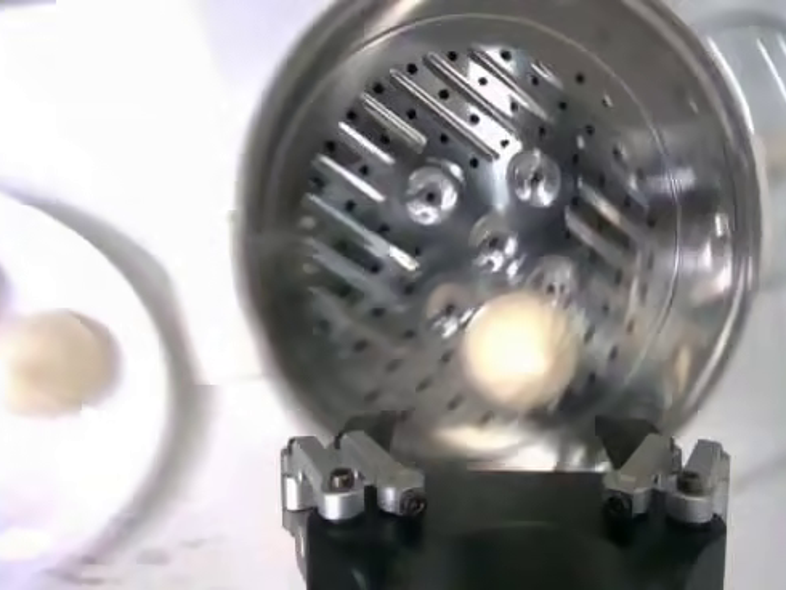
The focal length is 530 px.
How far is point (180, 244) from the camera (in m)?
0.449
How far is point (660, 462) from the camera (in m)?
0.167
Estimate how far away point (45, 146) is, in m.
0.417
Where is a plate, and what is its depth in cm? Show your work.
Position in the image: (53, 473)
Edges: (62, 225), (62, 560)
Apparent size = 560 - 225 = 335 px
Physical size: about 28.4 cm
Distance from the camera = focal length * physical size / apparent size = 530 * 28.4 / 335 = 44.9 cm
